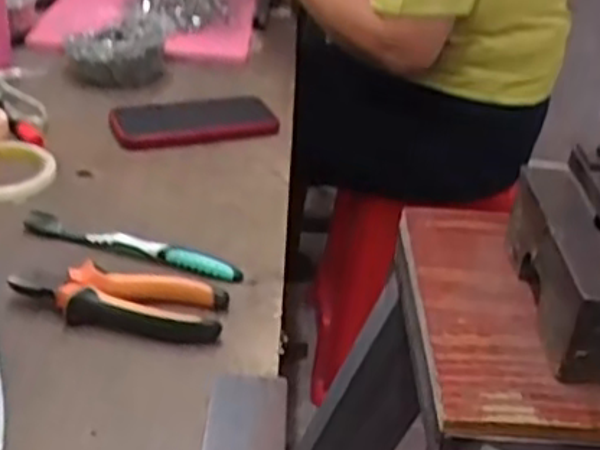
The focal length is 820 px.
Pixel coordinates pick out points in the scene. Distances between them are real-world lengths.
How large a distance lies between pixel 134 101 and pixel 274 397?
49.1 cm

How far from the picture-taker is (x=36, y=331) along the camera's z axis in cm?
57.1

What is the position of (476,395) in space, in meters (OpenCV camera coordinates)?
(0.130, 0.126, 0.598)

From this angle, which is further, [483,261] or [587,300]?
[483,261]

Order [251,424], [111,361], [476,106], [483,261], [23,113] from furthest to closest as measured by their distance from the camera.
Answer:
1. [476,106]
2. [23,113]
3. [483,261]
4. [111,361]
5. [251,424]

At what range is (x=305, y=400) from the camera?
1.574 meters

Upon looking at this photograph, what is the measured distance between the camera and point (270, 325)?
1.937ft

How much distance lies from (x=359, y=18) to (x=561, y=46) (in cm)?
36.2

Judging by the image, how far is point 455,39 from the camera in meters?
1.274

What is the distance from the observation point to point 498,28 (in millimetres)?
1265

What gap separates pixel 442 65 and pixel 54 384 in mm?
863

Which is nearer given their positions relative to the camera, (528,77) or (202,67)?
(202,67)

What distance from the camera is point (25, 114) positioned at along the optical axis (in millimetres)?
869

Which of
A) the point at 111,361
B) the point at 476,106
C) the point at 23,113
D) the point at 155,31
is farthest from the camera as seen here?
the point at 476,106

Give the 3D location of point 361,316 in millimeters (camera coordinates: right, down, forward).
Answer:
(116, 173, 1538)

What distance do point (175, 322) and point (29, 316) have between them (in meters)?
0.106

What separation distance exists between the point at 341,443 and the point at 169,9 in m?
0.593

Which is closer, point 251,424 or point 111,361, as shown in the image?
point 251,424

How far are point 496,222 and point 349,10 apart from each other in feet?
1.572

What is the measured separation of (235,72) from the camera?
0.995 metres

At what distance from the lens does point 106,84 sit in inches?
38.18

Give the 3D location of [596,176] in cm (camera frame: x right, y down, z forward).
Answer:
(25.6, -4.2, 70.6)

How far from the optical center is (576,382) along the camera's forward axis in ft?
2.014
